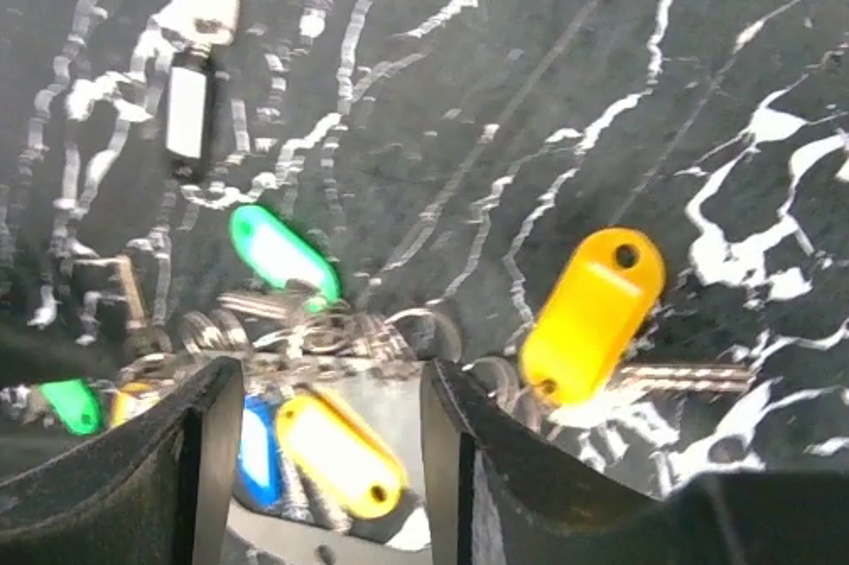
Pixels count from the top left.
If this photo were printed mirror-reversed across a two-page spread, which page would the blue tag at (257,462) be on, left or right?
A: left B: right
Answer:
B
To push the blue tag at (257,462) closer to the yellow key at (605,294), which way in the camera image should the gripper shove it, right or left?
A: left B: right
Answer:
B
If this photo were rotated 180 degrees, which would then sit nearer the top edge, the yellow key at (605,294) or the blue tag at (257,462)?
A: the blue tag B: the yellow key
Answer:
A
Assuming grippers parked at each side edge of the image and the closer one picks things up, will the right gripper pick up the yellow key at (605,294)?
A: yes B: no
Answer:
A
